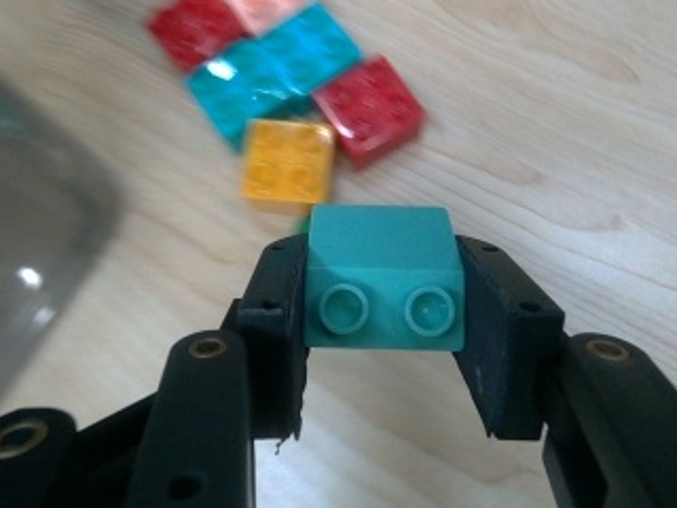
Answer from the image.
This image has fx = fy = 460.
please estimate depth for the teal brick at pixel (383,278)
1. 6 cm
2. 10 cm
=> 2
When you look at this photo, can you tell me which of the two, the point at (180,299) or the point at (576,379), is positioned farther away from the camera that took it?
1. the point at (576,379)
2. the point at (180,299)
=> 2
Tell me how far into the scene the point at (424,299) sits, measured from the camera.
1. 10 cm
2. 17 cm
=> 1
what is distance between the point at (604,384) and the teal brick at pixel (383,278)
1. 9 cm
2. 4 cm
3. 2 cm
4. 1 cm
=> 2
